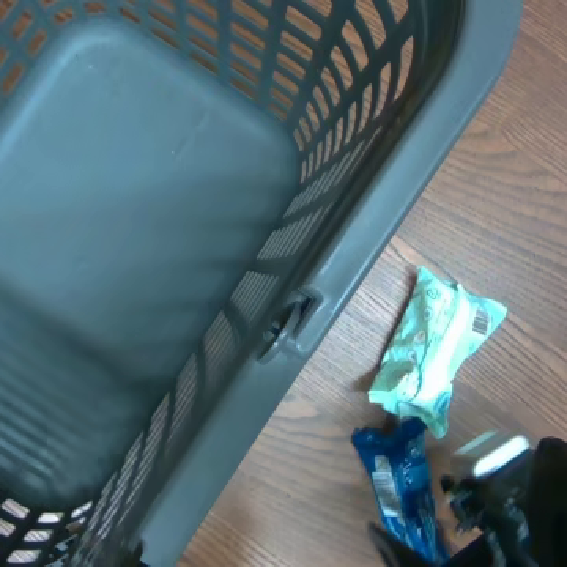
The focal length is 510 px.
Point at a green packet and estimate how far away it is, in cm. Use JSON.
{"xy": [449, 322], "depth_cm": 40.2}
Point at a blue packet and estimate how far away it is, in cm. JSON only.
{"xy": [391, 451], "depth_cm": 41.0}
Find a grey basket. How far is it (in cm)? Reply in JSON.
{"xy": [197, 142], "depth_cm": 41.7}
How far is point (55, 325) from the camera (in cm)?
41.6
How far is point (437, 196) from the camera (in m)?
0.441
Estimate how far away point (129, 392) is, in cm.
41.6
